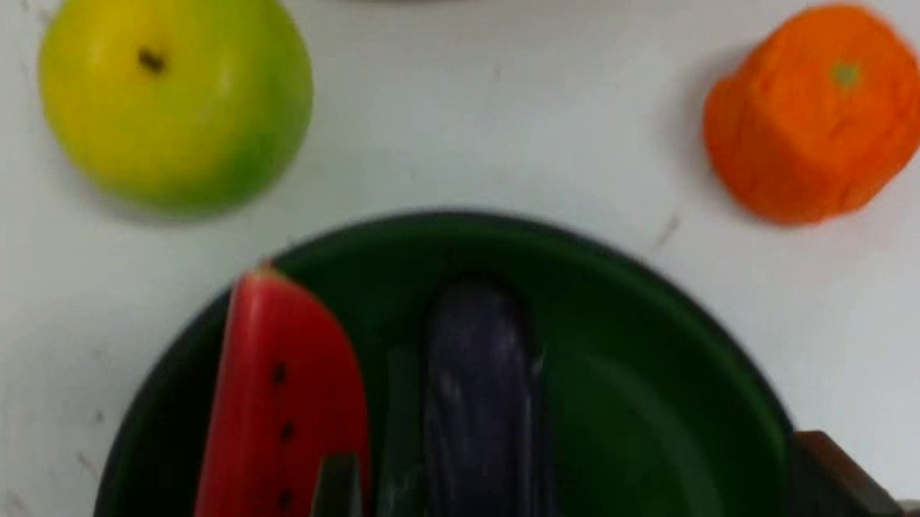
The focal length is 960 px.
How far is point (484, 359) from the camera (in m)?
0.283
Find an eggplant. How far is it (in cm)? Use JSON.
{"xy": [484, 427], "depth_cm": 28.0}
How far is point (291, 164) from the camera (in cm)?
32.7
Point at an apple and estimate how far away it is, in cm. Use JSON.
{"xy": [173, 86], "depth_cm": 28.2}
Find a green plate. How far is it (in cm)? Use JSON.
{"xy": [668, 281], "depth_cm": 28.7}
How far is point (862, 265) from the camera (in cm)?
30.6
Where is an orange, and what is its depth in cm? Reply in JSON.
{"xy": [809, 107], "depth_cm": 26.7}
